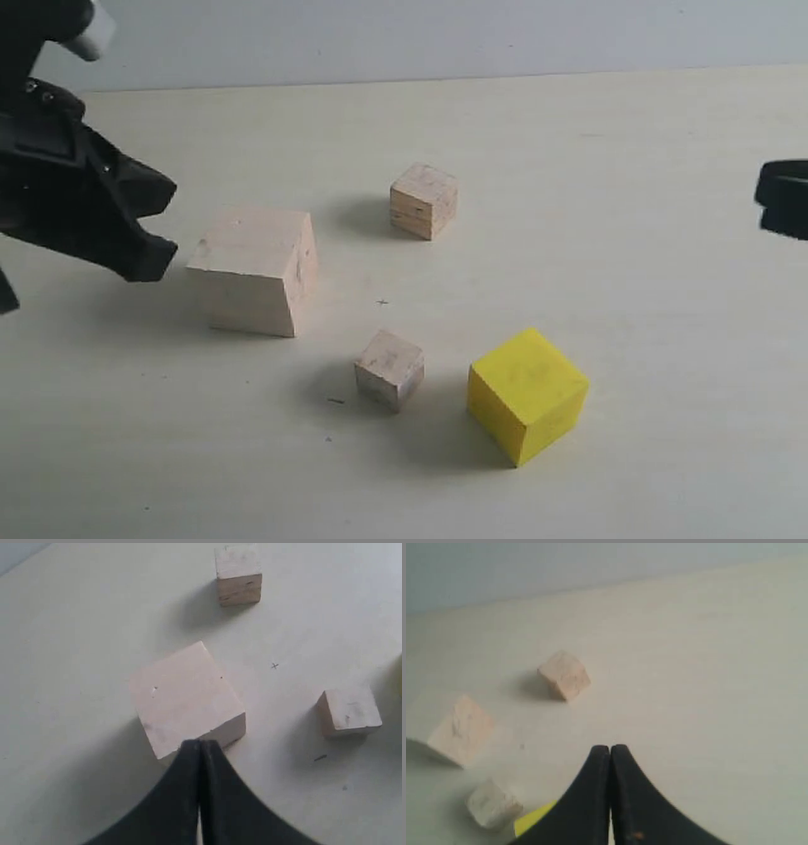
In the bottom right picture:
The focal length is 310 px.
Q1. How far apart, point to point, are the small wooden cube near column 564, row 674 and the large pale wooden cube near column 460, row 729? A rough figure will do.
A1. roughly 15cm

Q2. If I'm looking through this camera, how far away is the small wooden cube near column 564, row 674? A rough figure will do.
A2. I'd say 42cm.

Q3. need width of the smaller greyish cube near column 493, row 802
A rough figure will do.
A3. The smaller greyish cube near column 493, row 802: about 5cm.

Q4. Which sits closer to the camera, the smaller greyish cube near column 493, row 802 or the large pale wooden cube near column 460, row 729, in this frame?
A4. It looks like the smaller greyish cube is nearer.

